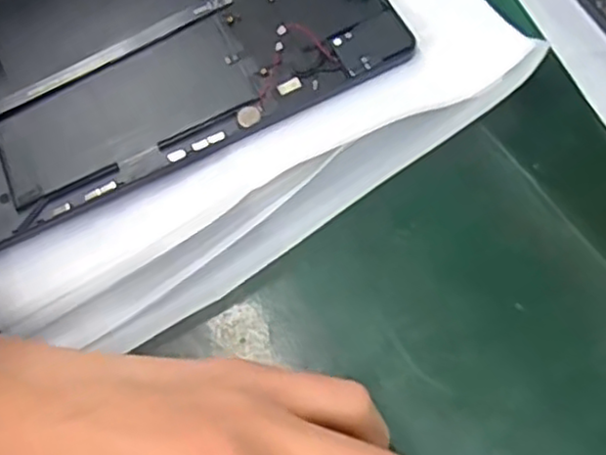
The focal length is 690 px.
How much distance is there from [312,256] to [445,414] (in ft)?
0.24

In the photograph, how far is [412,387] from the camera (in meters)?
0.26

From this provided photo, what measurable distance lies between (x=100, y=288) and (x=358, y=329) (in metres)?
0.10

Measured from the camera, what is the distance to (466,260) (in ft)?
0.90

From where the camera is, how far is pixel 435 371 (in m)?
0.26

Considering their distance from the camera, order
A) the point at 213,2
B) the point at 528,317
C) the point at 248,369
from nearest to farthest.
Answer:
1. the point at 248,369
2. the point at 528,317
3. the point at 213,2

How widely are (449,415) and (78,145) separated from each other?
180 mm

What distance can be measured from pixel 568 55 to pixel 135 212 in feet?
0.62

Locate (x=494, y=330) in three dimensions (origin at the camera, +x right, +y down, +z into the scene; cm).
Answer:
(6.8, 3.7, 26.8)

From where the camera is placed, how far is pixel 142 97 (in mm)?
292

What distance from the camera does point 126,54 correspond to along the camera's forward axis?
30.1 centimetres

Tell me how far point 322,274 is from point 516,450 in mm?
89

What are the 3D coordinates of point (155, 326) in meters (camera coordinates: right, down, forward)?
(-0.058, 0.038, 0.265)

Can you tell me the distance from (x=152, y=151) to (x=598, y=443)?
193mm

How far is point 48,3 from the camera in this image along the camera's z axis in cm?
31.8

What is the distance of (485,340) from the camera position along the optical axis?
267 mm

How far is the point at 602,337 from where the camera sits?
0.865 ft

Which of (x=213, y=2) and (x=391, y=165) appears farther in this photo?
(x=213, y=2)

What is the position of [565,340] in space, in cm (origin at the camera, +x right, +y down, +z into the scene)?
(9.2, 3.9, 26.5)

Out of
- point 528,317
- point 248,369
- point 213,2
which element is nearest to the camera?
point 248,369

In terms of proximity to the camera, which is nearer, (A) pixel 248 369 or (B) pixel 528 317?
(A) pixel 248 369

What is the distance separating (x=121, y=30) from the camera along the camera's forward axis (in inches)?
11.89
